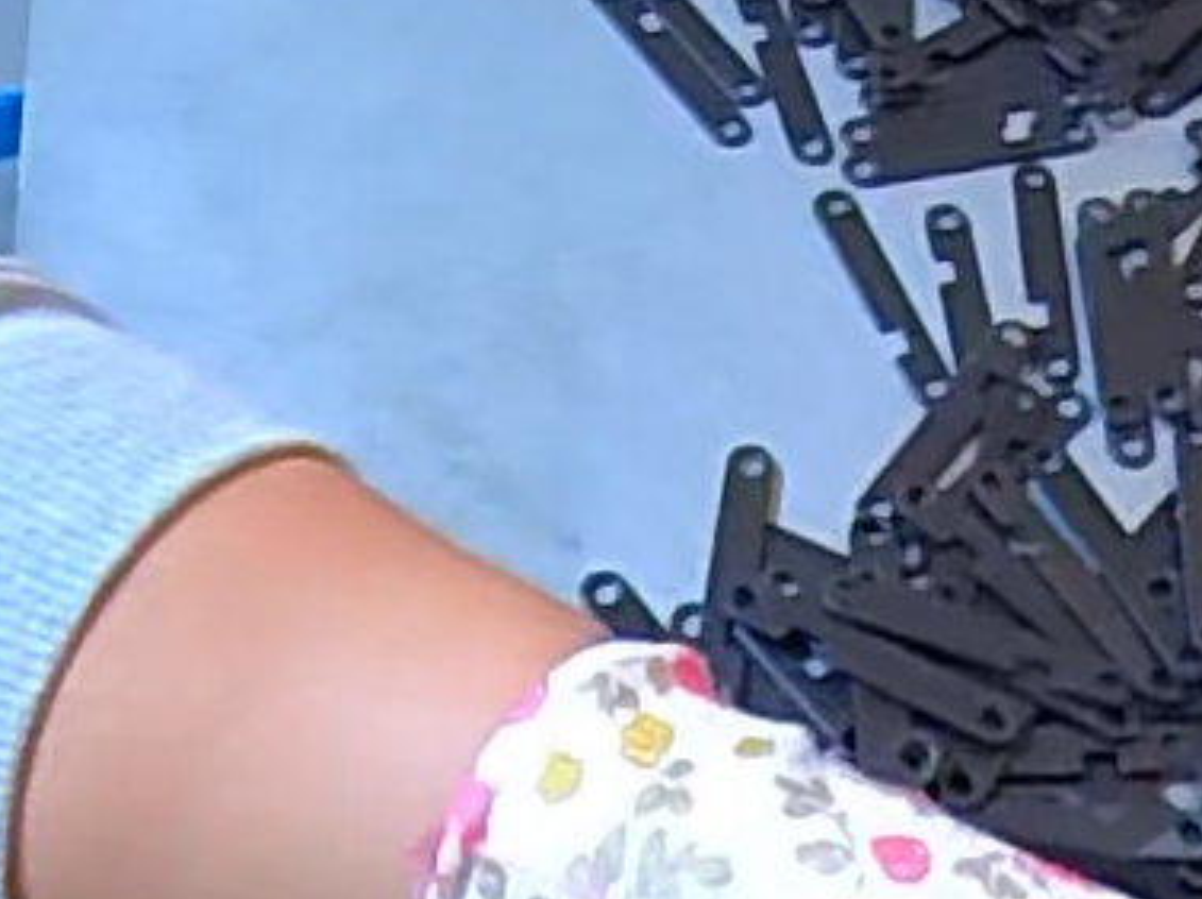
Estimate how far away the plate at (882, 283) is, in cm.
39.7
